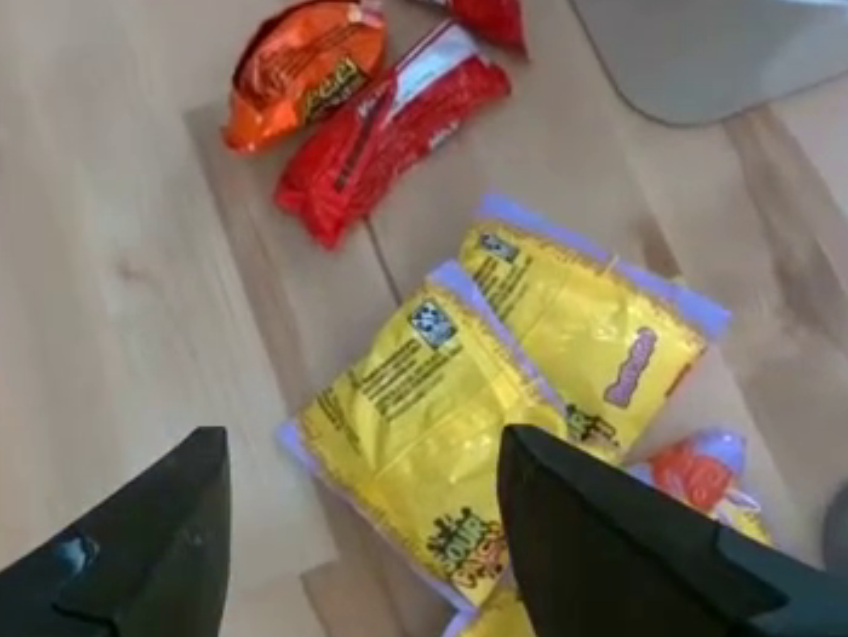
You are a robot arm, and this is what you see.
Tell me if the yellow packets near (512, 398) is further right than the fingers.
yes
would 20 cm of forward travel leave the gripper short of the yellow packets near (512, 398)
no
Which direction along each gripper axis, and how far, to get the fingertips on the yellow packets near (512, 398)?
right 4.5 cm; down 3.9 cm; forward 10.4 cm
